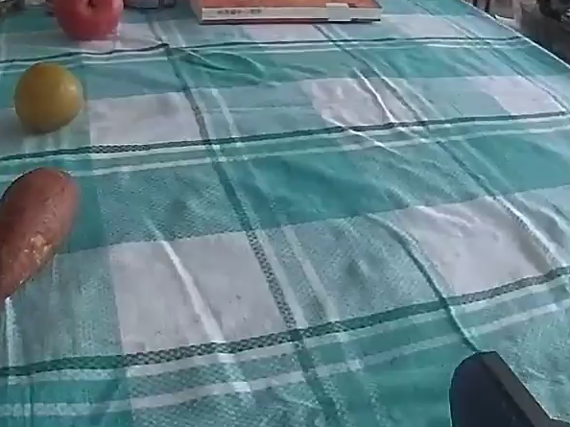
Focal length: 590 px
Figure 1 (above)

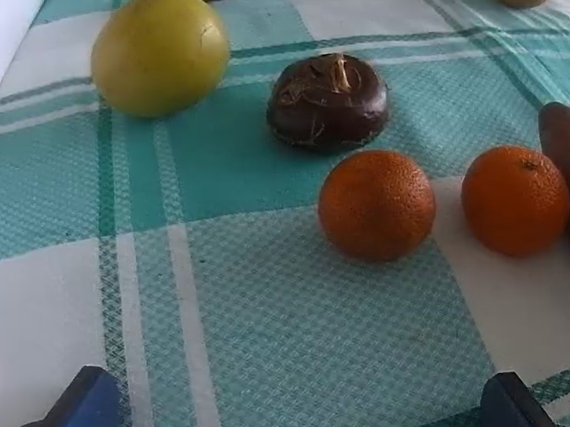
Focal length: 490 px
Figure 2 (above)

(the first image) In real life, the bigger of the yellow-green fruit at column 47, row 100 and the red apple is the red apple.
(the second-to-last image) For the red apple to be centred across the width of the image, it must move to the right.
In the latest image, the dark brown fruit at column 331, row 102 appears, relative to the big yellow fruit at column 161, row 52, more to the right.
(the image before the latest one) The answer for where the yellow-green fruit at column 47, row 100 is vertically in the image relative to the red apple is down.
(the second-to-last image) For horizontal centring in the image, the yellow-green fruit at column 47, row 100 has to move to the right.
